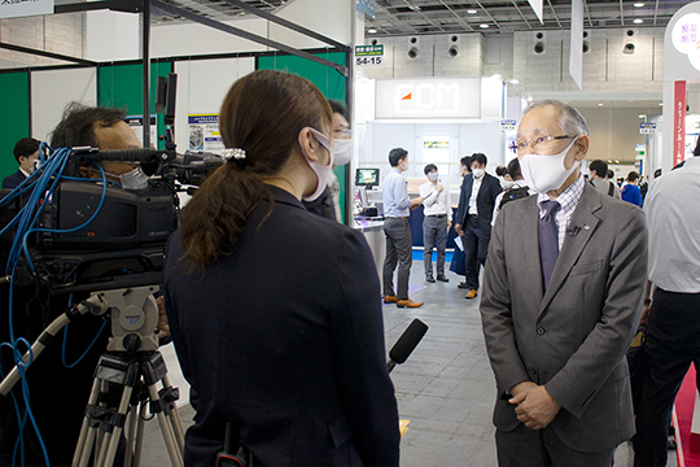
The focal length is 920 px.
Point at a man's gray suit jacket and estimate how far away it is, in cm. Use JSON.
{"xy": [567, 317], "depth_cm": 217.3}
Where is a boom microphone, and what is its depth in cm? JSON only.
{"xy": [406, 343], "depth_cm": 179.2}
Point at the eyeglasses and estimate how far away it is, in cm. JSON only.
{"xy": [537, 143], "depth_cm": 235.1}
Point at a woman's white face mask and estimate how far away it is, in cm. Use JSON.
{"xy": [318, 167], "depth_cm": 171.8}
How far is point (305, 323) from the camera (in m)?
1.580
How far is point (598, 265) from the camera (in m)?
2.151
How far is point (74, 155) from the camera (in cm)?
211.4
